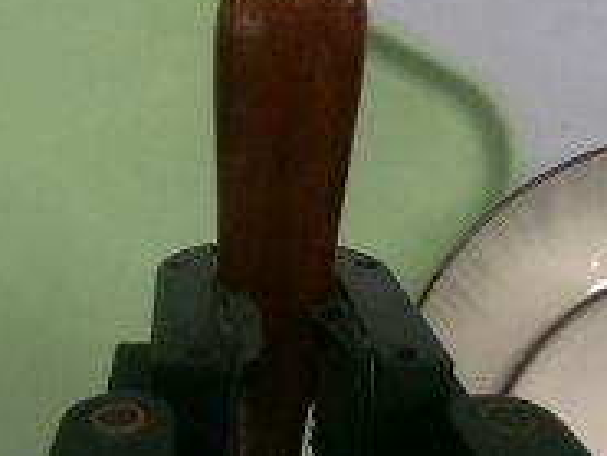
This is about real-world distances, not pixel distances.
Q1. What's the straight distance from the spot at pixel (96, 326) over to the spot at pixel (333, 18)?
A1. About 191 mm

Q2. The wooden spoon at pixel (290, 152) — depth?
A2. About 83 mm

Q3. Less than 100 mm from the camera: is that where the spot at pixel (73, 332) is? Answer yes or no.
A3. No

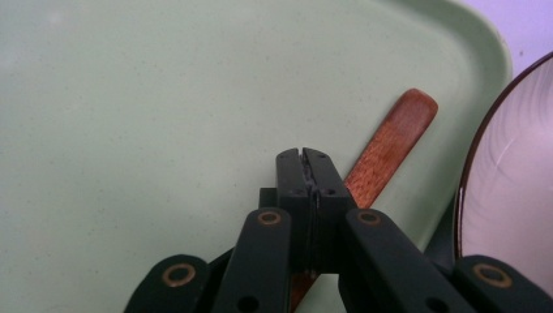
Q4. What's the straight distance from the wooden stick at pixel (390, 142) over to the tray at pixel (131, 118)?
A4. About 115 mm

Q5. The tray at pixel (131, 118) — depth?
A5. About 130 mm

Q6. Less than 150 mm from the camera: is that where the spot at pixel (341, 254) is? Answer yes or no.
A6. Yes

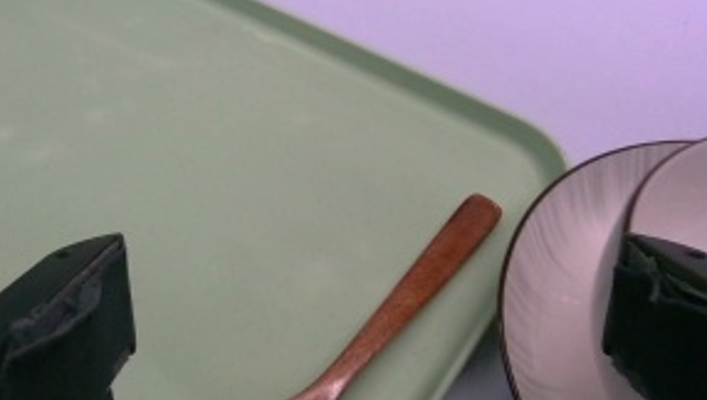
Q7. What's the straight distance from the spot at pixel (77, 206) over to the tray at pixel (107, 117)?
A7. About 56 mm

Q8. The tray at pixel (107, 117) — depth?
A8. About 257 mm

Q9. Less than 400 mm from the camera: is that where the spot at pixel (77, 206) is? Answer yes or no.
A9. Yes

